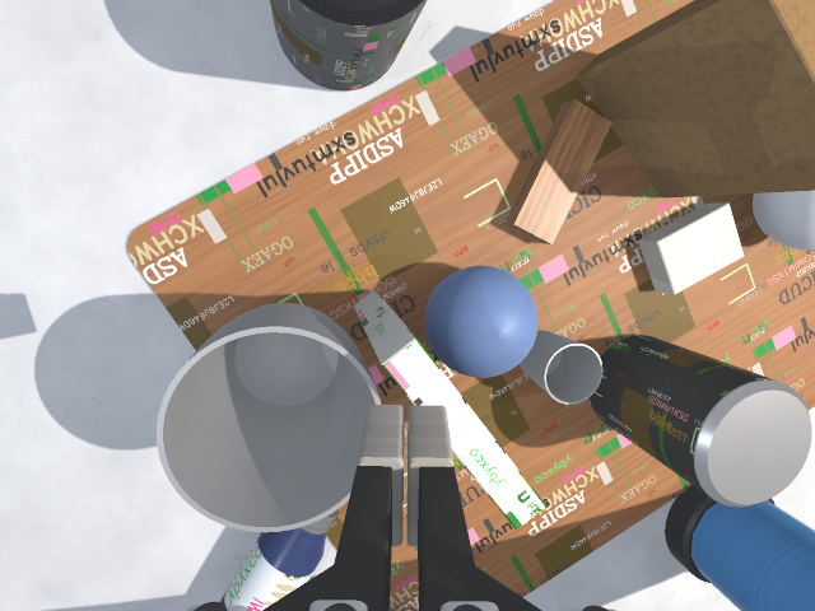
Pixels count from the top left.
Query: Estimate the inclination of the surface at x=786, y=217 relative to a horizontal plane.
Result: Roughly 77°
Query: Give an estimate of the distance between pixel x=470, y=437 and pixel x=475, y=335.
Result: Roughly 0.073m
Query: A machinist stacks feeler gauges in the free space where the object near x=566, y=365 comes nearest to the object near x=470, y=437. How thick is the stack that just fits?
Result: Roughly 0.046m
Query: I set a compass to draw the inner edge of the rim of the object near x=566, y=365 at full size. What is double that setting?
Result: Roughly 0.037m
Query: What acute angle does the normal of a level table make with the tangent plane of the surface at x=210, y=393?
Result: Roughly 8°
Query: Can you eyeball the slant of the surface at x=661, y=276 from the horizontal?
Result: Roughly 89°
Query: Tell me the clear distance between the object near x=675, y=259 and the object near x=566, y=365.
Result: Roughly 0.080m
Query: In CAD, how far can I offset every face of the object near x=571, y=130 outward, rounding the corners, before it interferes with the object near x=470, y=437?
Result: Roughly 0.096m
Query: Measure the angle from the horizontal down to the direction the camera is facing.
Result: Roughly 75°
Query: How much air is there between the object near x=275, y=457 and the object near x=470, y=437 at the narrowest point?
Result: Roughly 0.008m
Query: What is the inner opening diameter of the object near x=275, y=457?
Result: Roughly 0.087m
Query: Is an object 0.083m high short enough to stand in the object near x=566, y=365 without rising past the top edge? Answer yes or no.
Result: No
